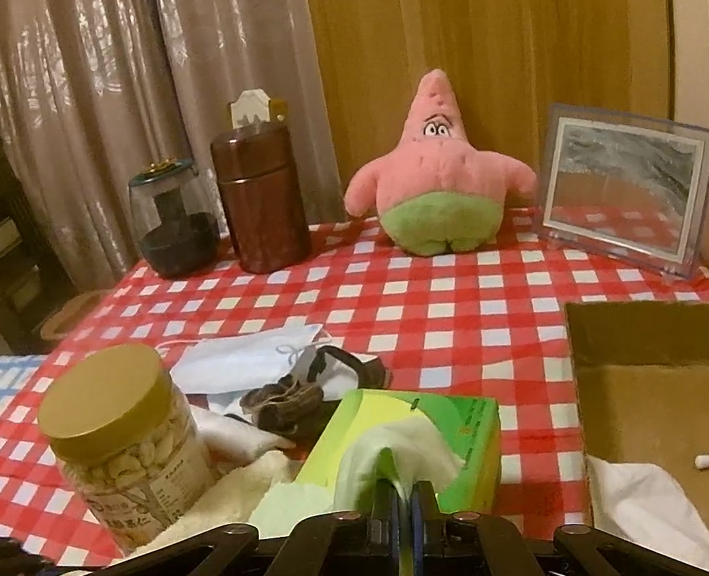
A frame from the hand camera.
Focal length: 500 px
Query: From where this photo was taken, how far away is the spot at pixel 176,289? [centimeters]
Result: 69.8 cm from the camera.
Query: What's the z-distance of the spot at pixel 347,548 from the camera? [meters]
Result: It's 0.092 m away.
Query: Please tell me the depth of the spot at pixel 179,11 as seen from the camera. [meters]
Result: The camera is 1.465 m from the spot at pixel 179,11.
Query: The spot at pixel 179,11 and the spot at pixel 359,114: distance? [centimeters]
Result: It comes to 120.1 cm.
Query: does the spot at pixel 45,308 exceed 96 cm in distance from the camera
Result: Yes.
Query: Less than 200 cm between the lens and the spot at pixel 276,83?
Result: Yes.
